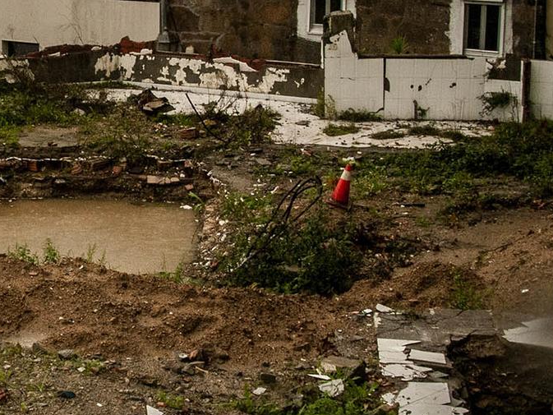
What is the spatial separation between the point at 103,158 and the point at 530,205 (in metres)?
5.93

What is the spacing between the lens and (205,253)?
1438 cm

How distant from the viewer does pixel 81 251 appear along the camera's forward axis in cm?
1540

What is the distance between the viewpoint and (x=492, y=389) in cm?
1004

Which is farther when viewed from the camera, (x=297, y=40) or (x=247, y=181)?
(x=297, y=40)

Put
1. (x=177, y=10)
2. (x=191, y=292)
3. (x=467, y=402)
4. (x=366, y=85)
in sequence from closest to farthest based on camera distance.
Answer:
(x=467, y=402) < (x=191, y=292) < (x=366, y=85) < (x=177, y=10)

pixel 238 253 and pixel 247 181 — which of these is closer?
pixel 238 253

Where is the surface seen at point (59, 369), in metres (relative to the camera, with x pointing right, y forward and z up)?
(-1.53, 9.36, -1.15)

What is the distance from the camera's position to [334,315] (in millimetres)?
11360

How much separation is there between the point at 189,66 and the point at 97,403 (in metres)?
12.9

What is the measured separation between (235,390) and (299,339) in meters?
1.33

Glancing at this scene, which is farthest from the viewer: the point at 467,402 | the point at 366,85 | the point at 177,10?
the point at 177,10

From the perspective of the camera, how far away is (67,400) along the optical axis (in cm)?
864

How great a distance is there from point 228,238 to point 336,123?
5.52m

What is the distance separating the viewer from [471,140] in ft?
60.1

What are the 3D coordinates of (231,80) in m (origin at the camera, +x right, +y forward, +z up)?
(-0.70, 20.75, 1.98)

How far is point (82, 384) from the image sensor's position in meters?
9.02

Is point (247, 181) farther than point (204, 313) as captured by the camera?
Yes

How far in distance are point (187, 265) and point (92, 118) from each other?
263 inches

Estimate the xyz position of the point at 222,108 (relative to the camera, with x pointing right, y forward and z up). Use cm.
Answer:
(-83, 2042, 151)

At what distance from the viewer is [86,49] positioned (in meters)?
22.0

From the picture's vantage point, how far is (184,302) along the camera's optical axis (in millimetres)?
11438

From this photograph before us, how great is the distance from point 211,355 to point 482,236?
4941mm
